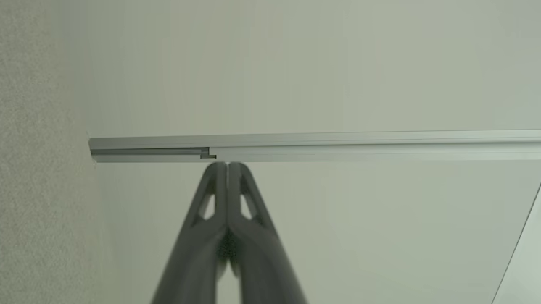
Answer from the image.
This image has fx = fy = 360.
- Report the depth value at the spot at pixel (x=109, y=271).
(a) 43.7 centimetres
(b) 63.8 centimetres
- (a) 43.7 centimetres
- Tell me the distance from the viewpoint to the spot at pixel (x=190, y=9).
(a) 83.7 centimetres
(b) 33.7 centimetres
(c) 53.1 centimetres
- (c) 53.1 centimetres
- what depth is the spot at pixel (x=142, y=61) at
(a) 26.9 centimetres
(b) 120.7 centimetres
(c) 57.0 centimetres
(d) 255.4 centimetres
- (c) 57.0 centimetres
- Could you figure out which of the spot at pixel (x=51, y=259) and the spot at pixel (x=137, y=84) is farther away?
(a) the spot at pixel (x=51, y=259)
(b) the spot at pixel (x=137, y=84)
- (b) the spot at pixel (x=137, y=84)
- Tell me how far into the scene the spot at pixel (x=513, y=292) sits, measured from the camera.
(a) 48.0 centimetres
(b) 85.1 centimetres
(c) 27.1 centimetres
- (b) 85.1 centimetres
